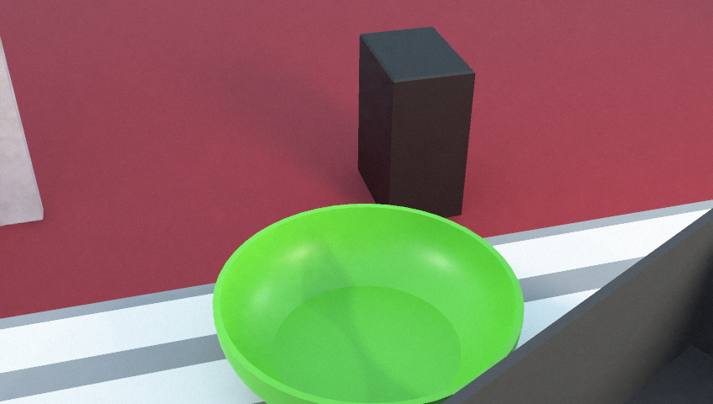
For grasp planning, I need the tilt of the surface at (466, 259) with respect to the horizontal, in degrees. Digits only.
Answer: 71
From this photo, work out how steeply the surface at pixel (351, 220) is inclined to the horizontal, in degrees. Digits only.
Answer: 82
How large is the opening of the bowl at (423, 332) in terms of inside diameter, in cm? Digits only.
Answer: 12.6
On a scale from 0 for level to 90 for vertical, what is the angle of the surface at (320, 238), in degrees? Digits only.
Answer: 67
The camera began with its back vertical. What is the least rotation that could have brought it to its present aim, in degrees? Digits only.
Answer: 34
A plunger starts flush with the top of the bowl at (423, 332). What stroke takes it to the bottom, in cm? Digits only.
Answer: 3.3
